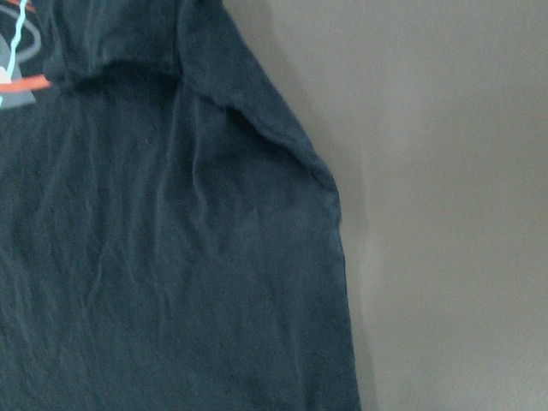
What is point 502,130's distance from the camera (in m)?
0.184

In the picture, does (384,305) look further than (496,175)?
Yes

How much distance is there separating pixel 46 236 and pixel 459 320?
275mm

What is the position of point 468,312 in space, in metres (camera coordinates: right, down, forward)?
(0.101, 0.057, 0.206)

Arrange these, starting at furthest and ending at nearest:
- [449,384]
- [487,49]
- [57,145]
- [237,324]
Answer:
[57,145] → [237,324] → [449,384] → [487,49]

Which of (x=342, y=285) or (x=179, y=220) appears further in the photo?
(x=179, y=220)

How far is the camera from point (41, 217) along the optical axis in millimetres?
282

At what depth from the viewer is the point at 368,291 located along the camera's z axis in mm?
222

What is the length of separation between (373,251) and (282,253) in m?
0.053

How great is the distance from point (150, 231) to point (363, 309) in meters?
0.142

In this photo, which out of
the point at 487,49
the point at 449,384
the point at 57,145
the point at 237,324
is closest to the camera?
the point at 487,49

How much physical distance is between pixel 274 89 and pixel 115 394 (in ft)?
0.831

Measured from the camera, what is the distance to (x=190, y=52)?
0.222m

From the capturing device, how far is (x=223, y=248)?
245 mm

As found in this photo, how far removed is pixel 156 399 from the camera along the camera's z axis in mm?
286

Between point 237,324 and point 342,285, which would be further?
point 237,324

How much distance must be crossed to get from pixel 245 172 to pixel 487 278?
0.140 meters

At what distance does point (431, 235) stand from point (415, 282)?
2.8 cm

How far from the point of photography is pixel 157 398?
28.5 cm

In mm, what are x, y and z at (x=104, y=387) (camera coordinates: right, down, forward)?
(-130, 140, 301)

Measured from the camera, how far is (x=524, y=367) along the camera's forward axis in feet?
0.665

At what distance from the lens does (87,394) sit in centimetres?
30.8

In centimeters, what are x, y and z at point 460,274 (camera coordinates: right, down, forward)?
(9.5, 3.6, 20.4)
